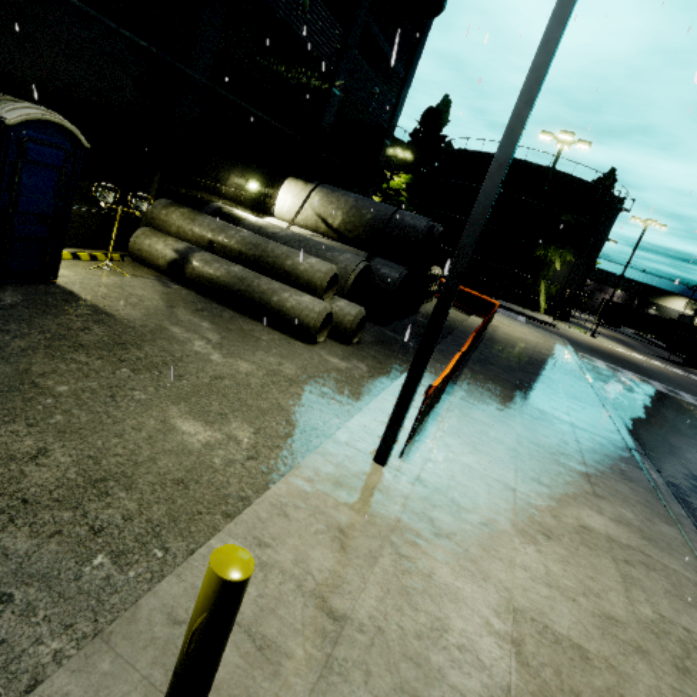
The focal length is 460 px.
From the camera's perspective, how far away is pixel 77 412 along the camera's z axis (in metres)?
5.05

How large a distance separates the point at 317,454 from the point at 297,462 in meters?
0.26

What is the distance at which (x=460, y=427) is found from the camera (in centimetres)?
837

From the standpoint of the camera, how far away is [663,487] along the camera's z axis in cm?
909

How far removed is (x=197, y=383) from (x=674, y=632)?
6.25 meters

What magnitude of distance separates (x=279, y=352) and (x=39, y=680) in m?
6.76

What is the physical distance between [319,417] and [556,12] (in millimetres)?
5788

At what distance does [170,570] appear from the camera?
12.0 feet

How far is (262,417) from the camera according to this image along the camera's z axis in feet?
21.1

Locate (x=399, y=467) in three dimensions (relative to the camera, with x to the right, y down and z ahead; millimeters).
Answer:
(647, 1545, 6203)

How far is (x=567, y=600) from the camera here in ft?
16.1

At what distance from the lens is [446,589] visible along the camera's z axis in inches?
173

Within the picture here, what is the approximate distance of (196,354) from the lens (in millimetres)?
7618

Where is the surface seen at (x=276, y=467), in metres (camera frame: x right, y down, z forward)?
(-0.86, 1.38, 5.45)

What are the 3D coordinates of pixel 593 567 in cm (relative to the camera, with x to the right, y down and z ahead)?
(282, 251, 566)

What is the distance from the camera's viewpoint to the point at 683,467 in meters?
12.0

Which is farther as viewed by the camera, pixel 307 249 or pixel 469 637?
pixel 307 249

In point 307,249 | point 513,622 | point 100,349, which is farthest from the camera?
point 307,249

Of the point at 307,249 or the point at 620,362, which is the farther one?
the point at 620,362

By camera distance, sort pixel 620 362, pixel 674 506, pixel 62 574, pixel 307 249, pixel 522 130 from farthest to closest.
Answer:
pixel 620 362, pixel 307 249, pixel 674 506, pixel 522 130, pixel 62 574

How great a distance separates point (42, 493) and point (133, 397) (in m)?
1.96

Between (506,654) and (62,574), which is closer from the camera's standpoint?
(62,574)

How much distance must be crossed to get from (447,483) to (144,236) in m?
9.62
